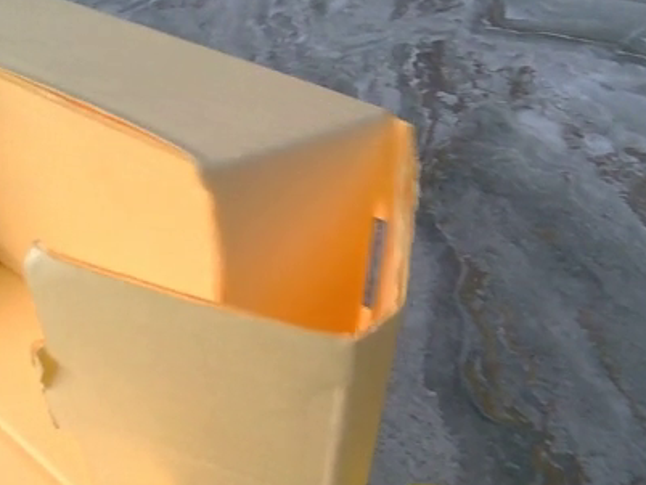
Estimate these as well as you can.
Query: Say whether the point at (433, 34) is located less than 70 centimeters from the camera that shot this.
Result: yes
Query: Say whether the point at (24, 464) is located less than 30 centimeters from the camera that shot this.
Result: yes
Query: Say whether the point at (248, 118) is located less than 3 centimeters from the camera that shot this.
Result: no
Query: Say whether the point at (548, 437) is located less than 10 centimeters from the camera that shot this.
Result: no
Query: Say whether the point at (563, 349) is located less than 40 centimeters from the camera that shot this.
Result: yes
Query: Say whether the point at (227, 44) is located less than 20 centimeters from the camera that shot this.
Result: no
